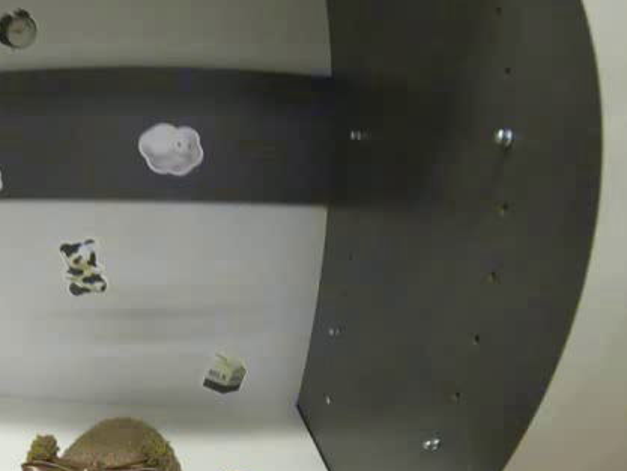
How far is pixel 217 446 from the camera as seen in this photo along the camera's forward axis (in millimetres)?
375

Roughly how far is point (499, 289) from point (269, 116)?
0.267m

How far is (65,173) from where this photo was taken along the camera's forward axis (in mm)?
356

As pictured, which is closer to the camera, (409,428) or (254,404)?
(409,428)

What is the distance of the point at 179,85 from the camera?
37.1 centimetres

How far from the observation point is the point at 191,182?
0.389 metres

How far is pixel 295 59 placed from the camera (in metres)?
0.393

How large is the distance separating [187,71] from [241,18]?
73 millimetres

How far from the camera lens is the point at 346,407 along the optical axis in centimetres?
34.6

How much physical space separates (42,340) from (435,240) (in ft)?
1.138

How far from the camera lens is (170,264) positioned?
39.8 centimetres

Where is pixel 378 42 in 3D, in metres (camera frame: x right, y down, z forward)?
(0.055, -0.141, 0.302)

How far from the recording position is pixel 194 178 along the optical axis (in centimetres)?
38.9

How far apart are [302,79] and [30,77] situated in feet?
0.756

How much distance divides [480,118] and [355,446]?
0.249 metres

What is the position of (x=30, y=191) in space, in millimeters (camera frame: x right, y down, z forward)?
(-231, -45, 349)

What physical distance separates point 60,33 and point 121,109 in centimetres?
9.3

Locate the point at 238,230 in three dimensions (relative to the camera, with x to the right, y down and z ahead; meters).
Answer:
(-0.064, -0.004, 0.409)

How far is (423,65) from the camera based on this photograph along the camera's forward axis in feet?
0.824

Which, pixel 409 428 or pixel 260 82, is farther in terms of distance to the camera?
pixel 260 82
